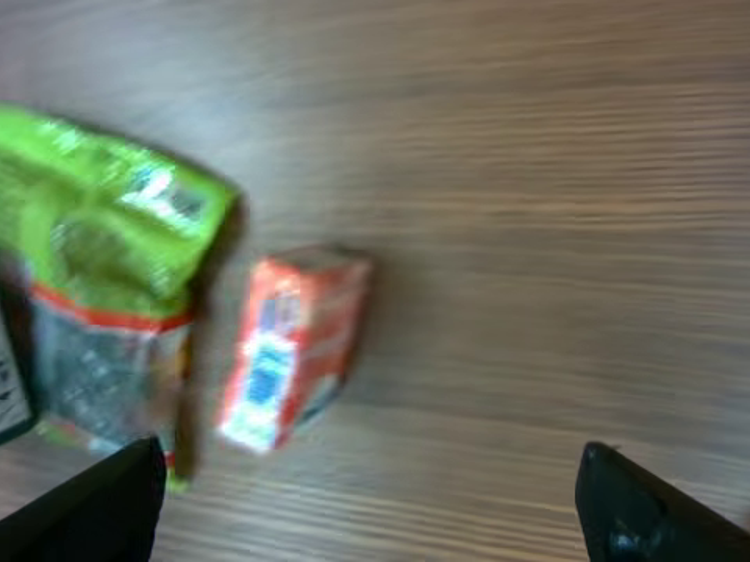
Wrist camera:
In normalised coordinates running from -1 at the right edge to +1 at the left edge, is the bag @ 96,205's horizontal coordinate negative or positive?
positive
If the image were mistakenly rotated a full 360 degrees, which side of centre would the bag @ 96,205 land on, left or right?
left
